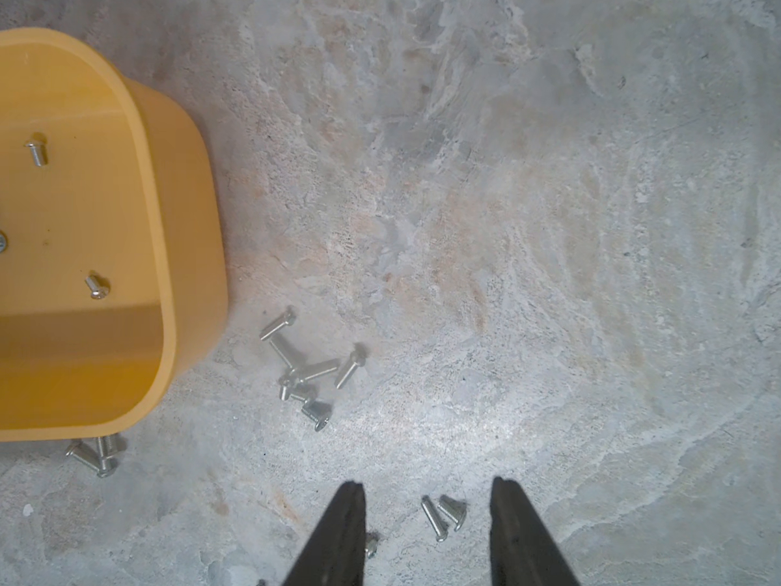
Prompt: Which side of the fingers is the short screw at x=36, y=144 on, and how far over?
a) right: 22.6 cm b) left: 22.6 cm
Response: b

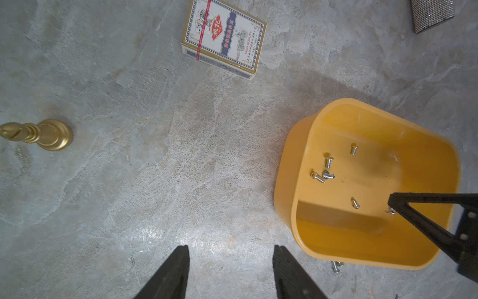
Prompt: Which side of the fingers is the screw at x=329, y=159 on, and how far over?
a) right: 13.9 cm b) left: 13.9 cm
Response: a

